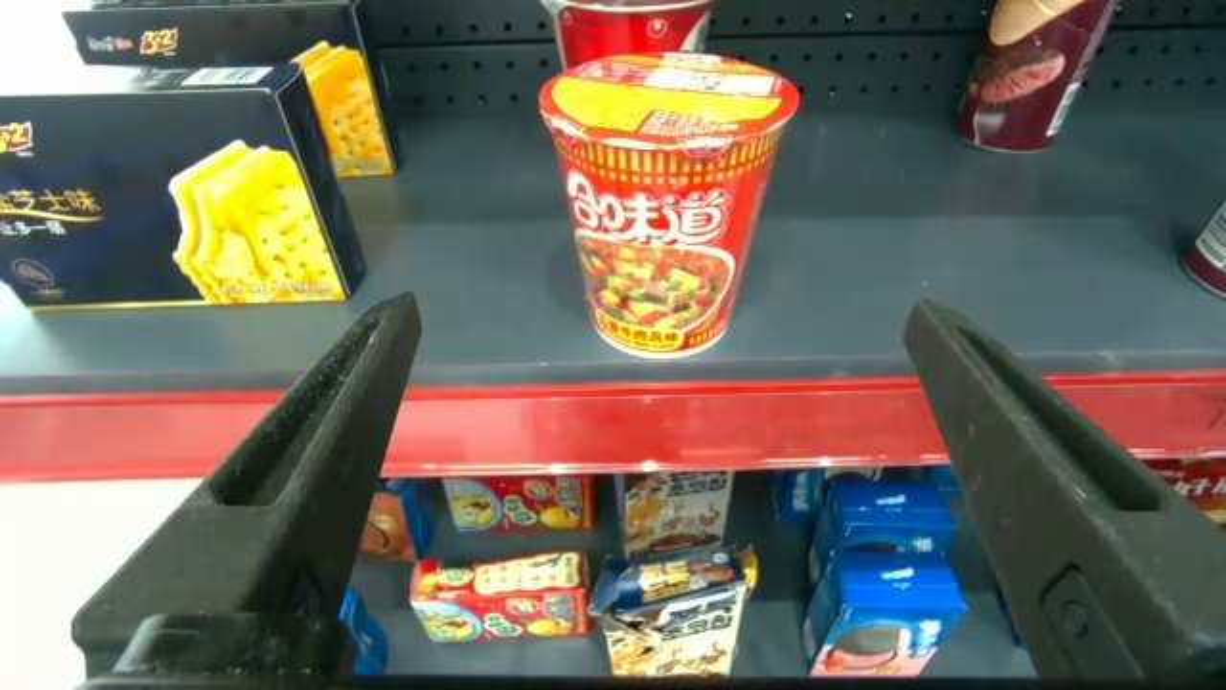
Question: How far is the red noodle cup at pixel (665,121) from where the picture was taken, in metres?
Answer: Around 0.20 m.

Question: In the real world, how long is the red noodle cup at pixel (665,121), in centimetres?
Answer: Around 11 cm.

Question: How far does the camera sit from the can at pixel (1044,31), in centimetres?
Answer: Around 36 cm.

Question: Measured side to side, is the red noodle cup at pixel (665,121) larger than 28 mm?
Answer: Yes.

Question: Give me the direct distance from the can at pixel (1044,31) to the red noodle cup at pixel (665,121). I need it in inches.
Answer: Around 12 in.

